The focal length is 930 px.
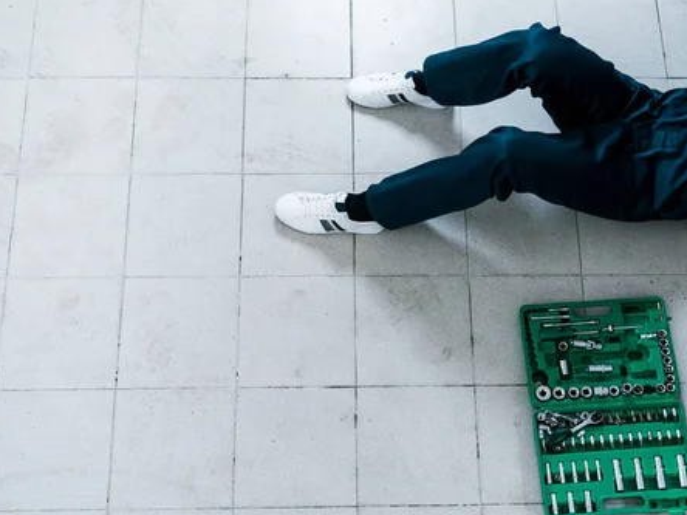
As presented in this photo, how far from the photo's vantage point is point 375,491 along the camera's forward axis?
8.05ft

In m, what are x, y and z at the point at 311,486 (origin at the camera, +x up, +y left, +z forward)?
(-0.61, 0.08, 2.46)

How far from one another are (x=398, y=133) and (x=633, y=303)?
0.85 meters

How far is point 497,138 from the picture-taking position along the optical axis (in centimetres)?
237

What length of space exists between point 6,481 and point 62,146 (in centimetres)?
96

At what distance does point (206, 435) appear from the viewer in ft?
8.19

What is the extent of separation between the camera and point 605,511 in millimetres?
2392

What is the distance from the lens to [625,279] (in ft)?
8.60

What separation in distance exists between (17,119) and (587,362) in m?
1.79

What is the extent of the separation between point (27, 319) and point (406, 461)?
1113 mm

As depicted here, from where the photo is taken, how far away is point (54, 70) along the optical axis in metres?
2.84

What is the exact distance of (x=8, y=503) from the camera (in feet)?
8.03

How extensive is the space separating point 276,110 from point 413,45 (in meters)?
0.48

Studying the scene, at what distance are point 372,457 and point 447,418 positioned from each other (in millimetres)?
230

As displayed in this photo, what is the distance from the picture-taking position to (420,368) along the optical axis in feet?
8.36

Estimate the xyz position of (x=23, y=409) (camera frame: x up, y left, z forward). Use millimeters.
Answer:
(-407, 856, 2523)

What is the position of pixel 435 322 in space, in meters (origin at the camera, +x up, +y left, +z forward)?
(-0.18, -0.26, 2.59)

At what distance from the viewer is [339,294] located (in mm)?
2615
